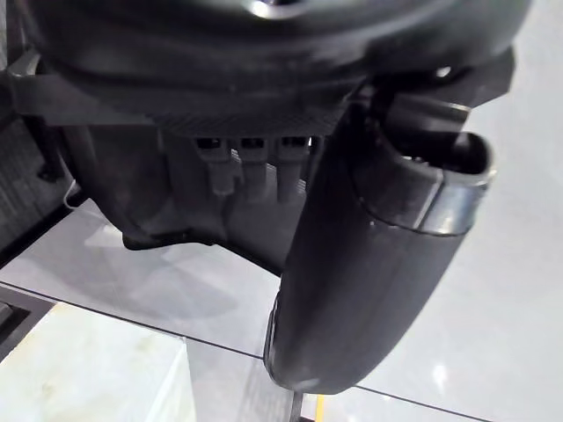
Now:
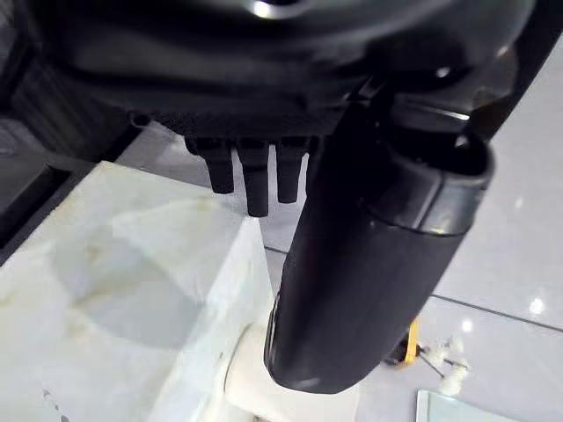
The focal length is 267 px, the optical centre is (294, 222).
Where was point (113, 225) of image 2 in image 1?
[65, 365]
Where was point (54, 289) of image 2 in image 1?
out of view
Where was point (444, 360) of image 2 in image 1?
out of view
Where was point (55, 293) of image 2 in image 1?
out of view
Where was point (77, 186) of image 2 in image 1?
[35, 327]
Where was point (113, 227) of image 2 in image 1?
[65, 367]
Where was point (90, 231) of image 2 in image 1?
[44, 371]
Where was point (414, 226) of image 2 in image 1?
on the gripper
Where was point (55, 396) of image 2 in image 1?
out of view
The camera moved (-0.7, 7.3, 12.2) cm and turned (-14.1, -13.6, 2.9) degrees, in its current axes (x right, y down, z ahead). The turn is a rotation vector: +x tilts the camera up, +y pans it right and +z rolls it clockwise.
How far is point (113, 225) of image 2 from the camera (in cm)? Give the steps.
Same point in image 1: (65, 365)
Lens distortion: small
With the camera's turn undone = (65, 365) rotated by (14.1, 13.6, -2.9) degrees = (176, 283)
Parallax in x = 176 - 113 = 63 px
Pixels from centre = 176 - 294 = -118 px
Depth = (focal length * move right - pixels from centre * move ahead) / parallax = (267 * (-0.7) - (-118) * 12.2) / 63 = (-186.9 - (-1439.6)) / 63 = 1252.7 / 63 = 19.9 cm
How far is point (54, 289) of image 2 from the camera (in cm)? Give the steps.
Same point in image 1: out of view, so can't triangulate
Depth by eye: about 17.8 cm
